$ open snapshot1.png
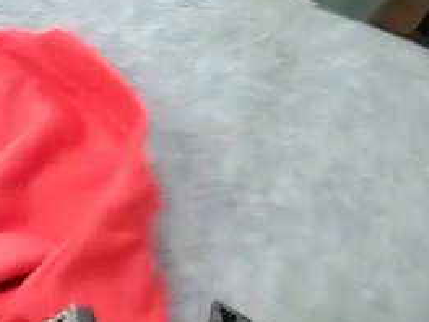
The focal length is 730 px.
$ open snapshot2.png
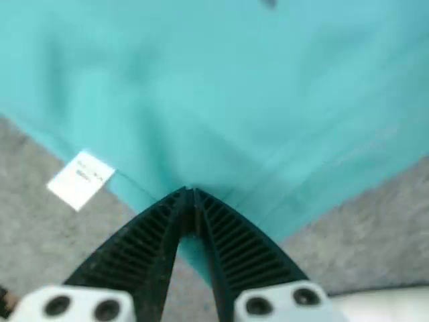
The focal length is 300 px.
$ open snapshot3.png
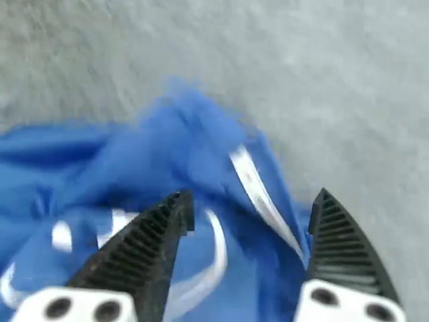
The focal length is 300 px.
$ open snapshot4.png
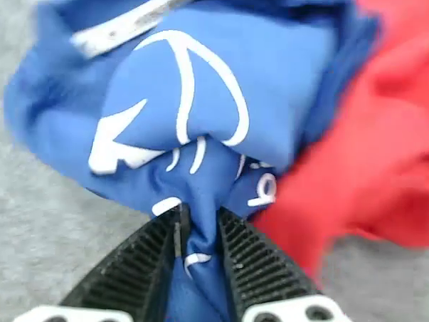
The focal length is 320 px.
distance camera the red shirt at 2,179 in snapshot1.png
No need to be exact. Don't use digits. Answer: thirty-one centimetres
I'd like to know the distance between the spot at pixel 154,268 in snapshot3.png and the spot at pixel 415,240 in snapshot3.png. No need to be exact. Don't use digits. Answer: twenty centimetres
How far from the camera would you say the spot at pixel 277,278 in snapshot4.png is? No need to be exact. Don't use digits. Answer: nine centimetres
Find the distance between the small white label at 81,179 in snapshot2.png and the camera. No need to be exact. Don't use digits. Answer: sixteen centimetres
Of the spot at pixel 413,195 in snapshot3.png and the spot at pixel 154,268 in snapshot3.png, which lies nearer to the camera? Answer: the spot at pixel 154,268 in snapshot3.png
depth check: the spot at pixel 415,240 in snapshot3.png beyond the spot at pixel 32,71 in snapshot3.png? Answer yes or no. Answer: yes
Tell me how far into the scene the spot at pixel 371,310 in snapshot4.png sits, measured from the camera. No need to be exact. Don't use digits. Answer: twenty-one centimetres
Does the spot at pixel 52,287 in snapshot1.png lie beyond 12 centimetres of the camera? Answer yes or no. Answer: yes
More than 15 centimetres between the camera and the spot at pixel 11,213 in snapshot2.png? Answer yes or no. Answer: yes
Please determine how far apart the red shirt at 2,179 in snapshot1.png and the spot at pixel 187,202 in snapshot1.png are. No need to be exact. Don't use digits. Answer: nine centimetres
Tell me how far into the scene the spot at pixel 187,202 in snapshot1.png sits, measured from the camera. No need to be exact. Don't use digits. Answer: thirty-six centimetres
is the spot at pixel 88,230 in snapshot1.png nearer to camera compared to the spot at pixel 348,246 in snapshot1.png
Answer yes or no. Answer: yes
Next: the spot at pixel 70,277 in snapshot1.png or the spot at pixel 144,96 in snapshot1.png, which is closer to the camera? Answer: the spot at pixel 70,277 in snapshot1.png
